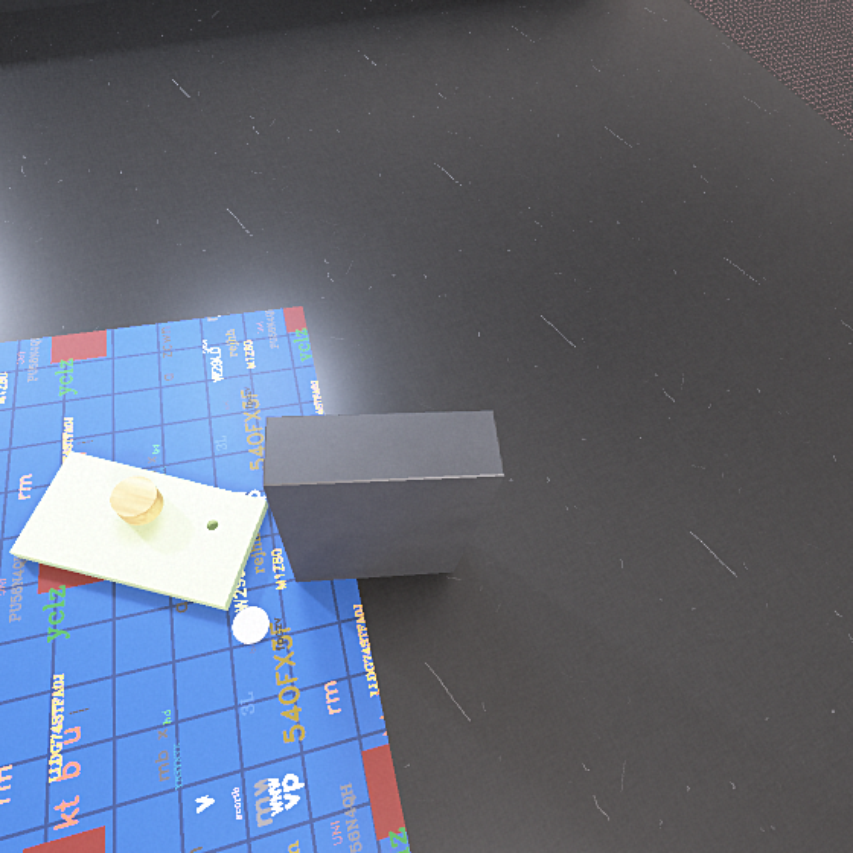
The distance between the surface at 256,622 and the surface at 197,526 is 0.082 m.
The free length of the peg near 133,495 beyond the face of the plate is 0.018 m.
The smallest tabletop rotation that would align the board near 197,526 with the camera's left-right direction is 13°.
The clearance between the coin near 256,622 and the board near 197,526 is 0.008 m.
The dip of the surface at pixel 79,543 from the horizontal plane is 0°.
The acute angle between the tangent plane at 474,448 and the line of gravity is 90°.
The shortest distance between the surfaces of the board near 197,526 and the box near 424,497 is 0.028 m.
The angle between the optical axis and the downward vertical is 30°.
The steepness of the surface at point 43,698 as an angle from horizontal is 0°.
